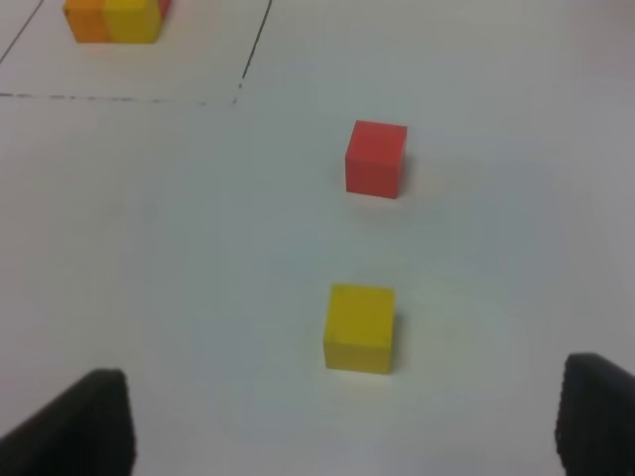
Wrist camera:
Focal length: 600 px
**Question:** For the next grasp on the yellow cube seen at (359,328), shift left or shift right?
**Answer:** Right!

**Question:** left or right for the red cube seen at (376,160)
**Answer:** Right, I think.

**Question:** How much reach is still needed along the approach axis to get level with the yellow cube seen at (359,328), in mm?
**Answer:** About 199 millimetres, forward only.

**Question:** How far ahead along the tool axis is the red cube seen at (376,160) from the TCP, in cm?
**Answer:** 31.3 centimetres from the fingertips.

